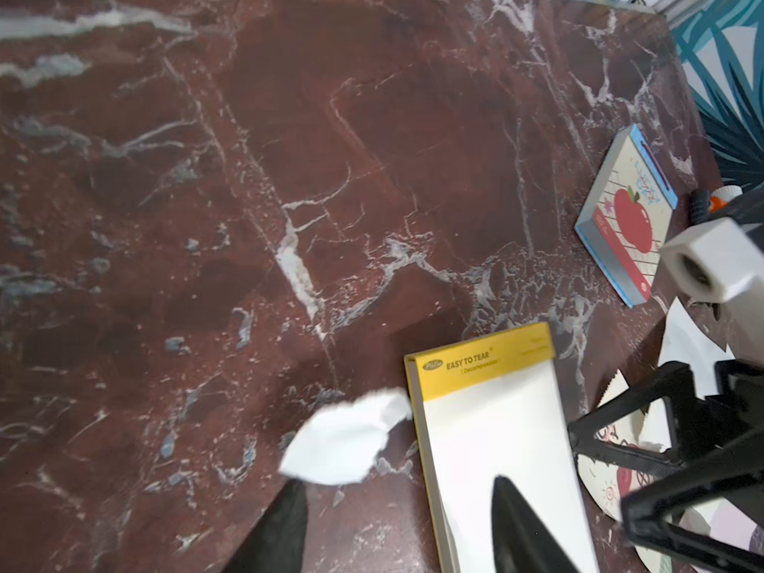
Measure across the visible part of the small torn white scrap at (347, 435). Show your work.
Physical size ~ 3.8 cm
Edges: (315, 411), (377, 457)
Size in pixels = sqrt((377 - 315)**2 + (457 - 411)**2) = 77 px
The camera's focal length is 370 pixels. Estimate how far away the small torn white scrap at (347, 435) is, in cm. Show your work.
Distance from the camera = focal length * physical size / size in pixels = 370 * 3.8 / 77 = 18.3 cm
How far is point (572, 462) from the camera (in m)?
0.235
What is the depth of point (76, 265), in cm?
13.3
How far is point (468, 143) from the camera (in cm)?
25.7
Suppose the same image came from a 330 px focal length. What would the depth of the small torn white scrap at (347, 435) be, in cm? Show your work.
Distance from the camera = focal length * physical size / size in pixels = 330 * 3.8 / 77 = 16.3 cm
